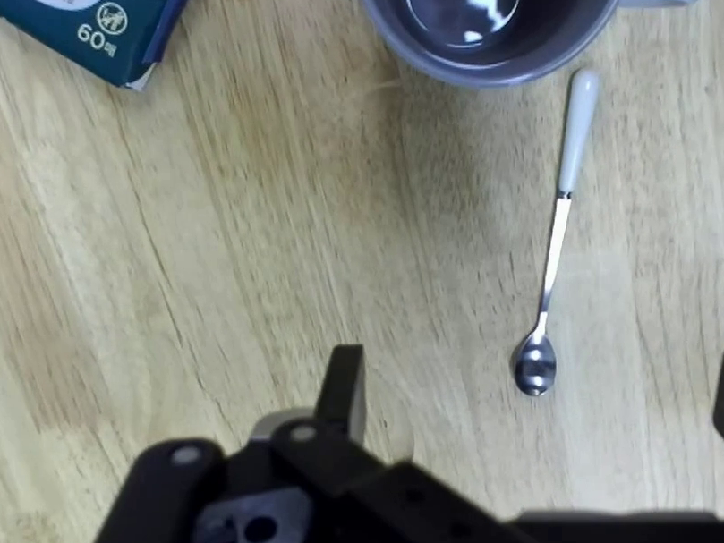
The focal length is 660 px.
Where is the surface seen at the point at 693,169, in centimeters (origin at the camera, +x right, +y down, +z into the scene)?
(17.1, -5.3, 32.8)

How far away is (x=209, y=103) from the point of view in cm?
34.2

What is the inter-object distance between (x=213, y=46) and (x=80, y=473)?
0.267 metres

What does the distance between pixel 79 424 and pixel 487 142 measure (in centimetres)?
28.9

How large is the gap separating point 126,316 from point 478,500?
0.768 ft

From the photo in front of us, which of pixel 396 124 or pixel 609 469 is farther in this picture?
pixel 609 469

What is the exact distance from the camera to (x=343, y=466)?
0.105m

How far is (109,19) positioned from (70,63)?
0.048m

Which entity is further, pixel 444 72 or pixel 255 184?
pixel 255 184

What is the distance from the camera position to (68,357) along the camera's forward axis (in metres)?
0.392

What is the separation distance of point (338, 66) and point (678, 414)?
27.3cm

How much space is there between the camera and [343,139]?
341mm

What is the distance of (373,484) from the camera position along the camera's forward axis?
3.66 inches

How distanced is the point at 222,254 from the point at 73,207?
3.16 inches

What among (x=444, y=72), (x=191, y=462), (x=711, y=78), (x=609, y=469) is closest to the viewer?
(x=191, y=462)

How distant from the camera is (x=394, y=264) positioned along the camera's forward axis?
358 mm

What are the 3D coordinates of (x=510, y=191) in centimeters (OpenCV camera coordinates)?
(7.8, -4.2, 34.0)

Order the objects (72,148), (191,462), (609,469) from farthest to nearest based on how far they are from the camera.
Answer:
(609,469)
(72,148)
(191,462)

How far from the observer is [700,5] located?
0.307 meters

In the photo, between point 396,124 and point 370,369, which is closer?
point 396,124

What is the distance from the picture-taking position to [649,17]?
0.310 m

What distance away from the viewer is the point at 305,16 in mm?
326

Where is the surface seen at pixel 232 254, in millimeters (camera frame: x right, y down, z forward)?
(-69, -9, 364)
